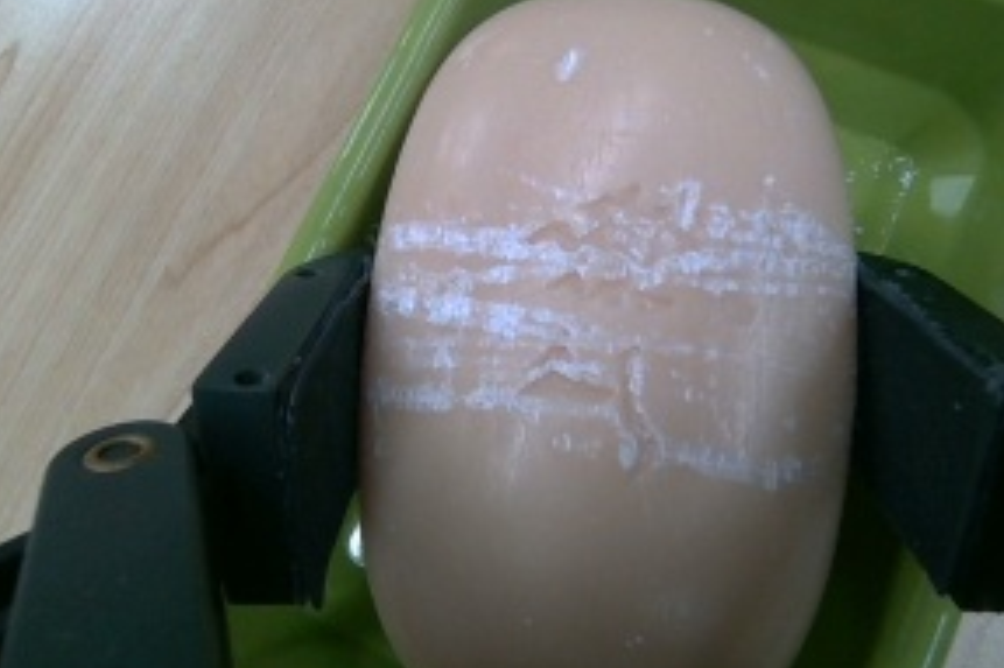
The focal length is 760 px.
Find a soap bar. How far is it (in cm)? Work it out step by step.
Location: (610, 354)
Opposite edges: (369, 347), (851, 347)
Size in pixels = 851 − 369 = 482 px
True size ≈ 5.2 cm
Depth = focal length × true size / size in pixels = 760 × 5.2 / 482 = 8.2 cm
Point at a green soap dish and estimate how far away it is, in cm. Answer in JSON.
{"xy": [967, 57], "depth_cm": 10.7}
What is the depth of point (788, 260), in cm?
7.9
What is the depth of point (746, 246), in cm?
7.8
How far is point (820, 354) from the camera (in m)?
0.080
